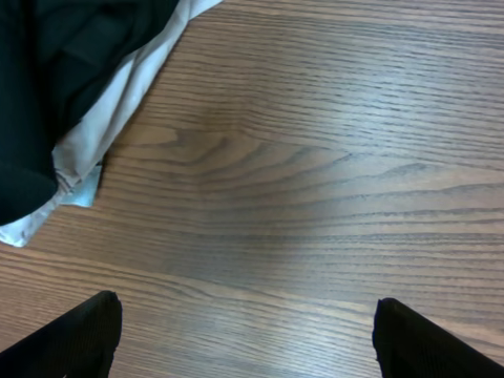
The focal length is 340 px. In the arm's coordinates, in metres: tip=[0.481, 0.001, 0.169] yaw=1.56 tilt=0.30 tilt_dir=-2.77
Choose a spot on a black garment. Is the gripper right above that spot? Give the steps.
Black garment: at (16, 58)
Spot straight below the gripper: (275, 193)
Error right in the image ≈ -0.105 m
Error up in the image ≈ 0.079 m
Image right, in the arm's axes = (cos(yaw), sin(yaw)) = (cos(1.56), sin(1.56)) = (0.011, 1.000)
Image up, in the arm's axes = (-sin(yaw), cos(yaw)) = (-1.000, 0.011)
Move = error right × image right + error up × image up = -0.105 × (0.011, 1.000) + 0.079 × (-1.000, 0.011) = (-0.080, -0.104) m
New position = tip + move = (0.481, 0.001) + (-0.080, -0.104) = (0.401, -0.103) m
Length of the move = √((-0.080)² + (-0.104)²) = 0.131 m
Lined up (within 0.02 m)? 0.131 ≥ 0.02, so no
